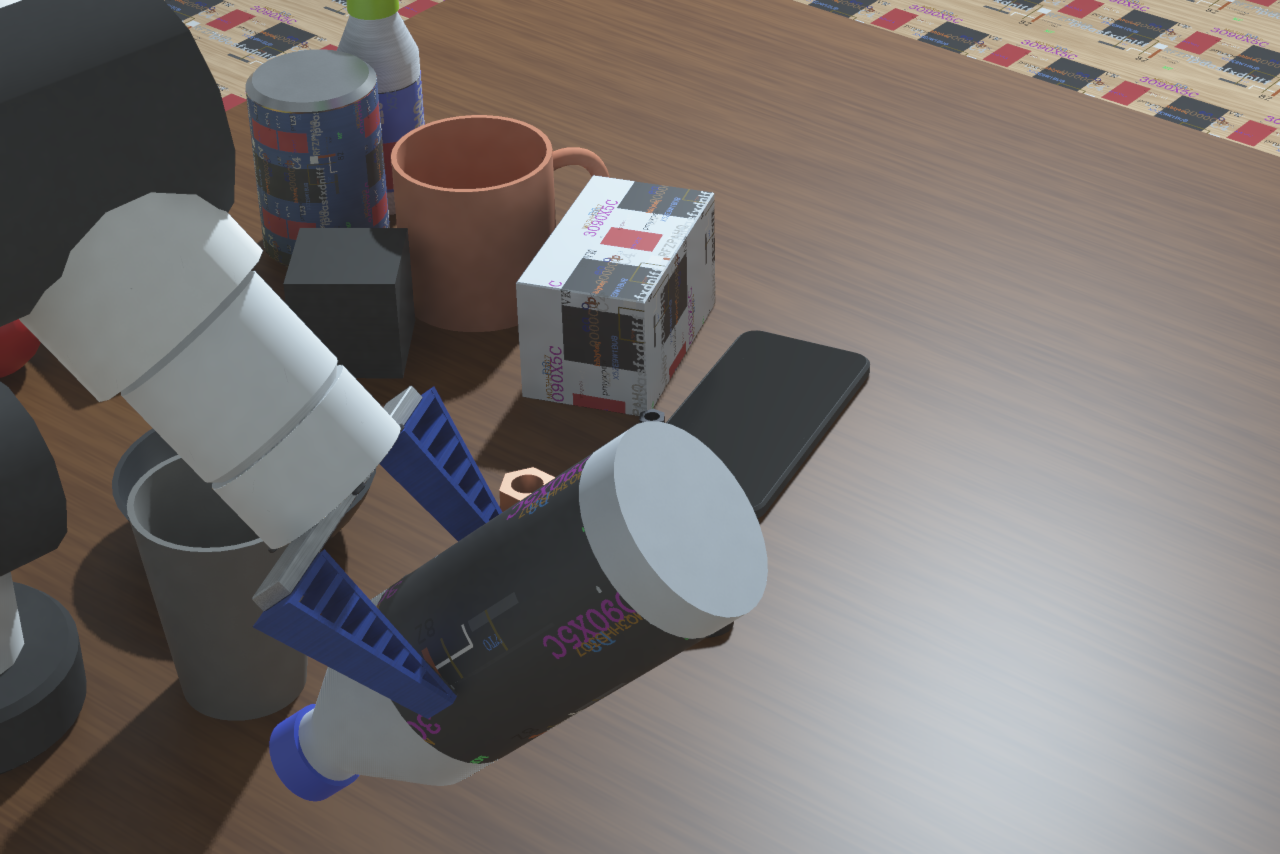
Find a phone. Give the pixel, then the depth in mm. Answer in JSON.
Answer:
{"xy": [770, 407], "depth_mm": 1448}

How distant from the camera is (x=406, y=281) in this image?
150.8 centimetres

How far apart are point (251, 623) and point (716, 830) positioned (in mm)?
225

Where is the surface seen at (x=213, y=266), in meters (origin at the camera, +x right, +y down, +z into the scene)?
(-0.127, -0.048, 0.822)

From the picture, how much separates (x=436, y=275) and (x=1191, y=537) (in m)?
0.438

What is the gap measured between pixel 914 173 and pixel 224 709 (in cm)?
61.5

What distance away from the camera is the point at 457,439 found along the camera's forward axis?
0.910 metres

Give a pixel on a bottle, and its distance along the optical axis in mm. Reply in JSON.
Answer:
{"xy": [544, 614], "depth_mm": 827}

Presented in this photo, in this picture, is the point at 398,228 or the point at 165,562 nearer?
the point at 165,562

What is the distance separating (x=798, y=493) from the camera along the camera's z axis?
1397 millimetres

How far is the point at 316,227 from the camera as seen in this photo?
1.569 metres

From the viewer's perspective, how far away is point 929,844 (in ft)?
3.872

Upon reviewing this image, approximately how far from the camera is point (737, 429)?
1.432 metres

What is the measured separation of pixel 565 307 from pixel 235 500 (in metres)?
0.600

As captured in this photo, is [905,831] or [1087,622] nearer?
[905,831]

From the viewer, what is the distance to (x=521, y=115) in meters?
1.747

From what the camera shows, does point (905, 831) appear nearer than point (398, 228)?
Yes

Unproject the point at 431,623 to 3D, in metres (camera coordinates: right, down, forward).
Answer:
(-0.064, 0.061, 0.854)

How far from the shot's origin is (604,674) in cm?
83.8
